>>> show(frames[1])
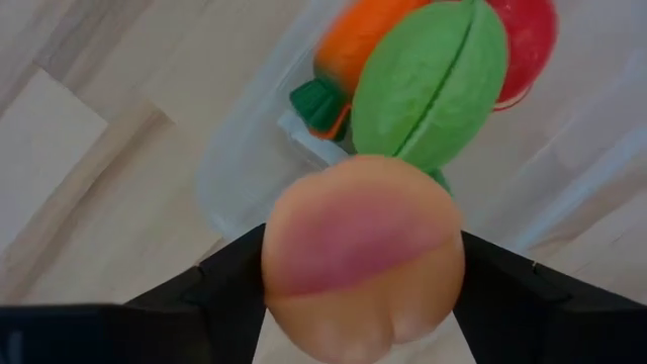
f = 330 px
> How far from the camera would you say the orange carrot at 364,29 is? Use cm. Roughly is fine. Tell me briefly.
Its depth is about 14 centimetres.
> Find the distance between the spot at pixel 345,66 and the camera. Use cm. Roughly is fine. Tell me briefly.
15 centimetres, roughly.
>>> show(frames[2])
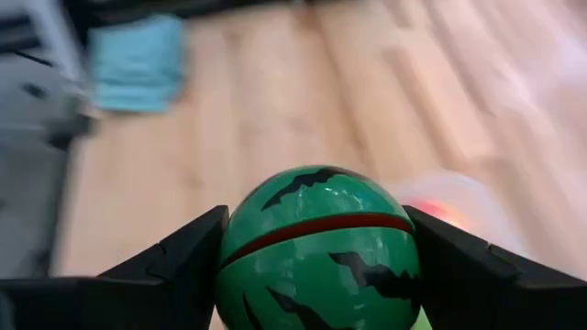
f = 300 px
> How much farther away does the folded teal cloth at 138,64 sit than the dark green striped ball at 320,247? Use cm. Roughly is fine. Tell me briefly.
The folded teal cloth at 138,64 sits 31 centimetres further back.
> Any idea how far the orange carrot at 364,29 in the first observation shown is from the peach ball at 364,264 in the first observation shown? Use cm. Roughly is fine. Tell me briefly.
It comes to 11 centimetres.
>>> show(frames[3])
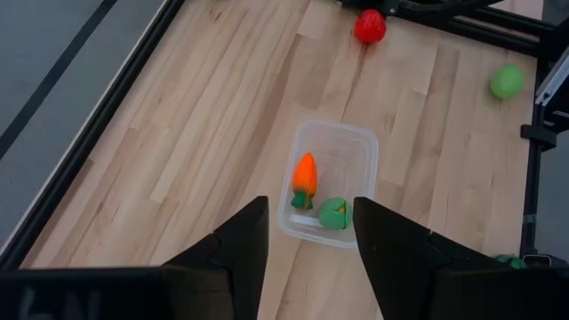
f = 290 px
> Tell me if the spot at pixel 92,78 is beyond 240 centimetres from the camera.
No.
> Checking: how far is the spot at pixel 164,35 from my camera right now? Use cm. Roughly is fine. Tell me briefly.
That's 57 centimetres.
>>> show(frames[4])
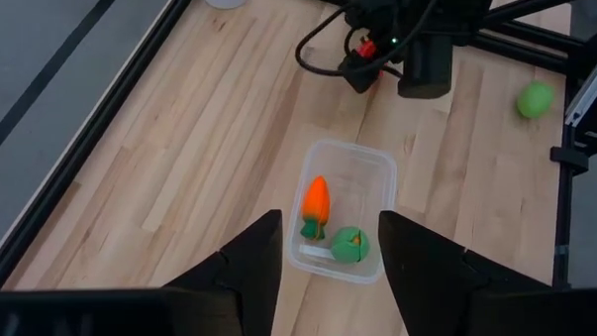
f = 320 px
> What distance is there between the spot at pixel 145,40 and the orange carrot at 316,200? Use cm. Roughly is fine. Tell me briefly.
Just about 42 centimetres.
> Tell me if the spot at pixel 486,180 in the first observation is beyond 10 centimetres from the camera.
Yes.
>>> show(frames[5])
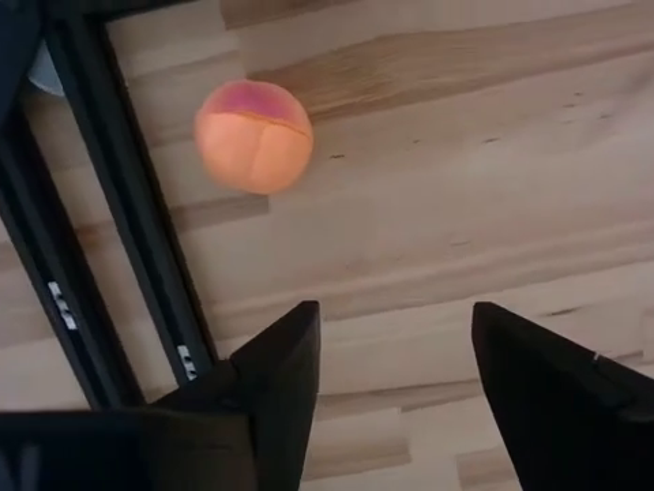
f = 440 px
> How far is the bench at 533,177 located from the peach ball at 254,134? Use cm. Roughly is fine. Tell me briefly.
~15 centimetres
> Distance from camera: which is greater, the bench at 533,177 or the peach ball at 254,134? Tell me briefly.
The bench is the farther one.
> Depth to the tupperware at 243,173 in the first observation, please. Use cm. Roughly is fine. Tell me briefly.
20 centimetres, roughly.
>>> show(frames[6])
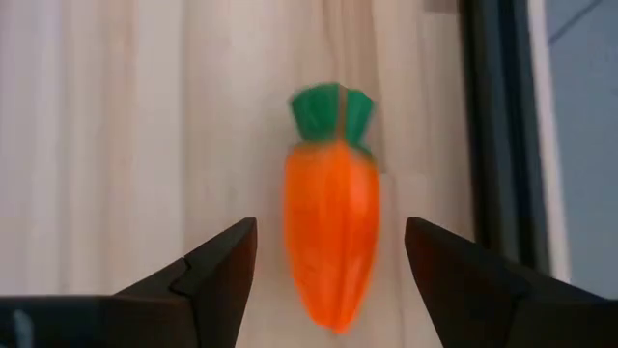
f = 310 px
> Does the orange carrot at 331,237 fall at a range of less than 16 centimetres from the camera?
Yes.
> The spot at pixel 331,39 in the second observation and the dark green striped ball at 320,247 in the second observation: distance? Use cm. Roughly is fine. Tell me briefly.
Approximately 38 centimetres.
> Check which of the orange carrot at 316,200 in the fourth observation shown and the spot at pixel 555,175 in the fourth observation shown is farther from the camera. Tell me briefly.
The spot at pixel 555,175 in the fourth observation shown is further.
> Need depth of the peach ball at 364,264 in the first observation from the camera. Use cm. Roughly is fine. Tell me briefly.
Roughly 7 centimetres from the viewpoint.
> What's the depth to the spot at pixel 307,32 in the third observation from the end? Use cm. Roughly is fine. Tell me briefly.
It's about 61 centimetres away.
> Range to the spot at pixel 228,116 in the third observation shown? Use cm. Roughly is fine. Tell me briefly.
52 centimetres or so.
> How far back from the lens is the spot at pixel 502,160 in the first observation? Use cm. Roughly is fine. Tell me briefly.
21 centimetres.
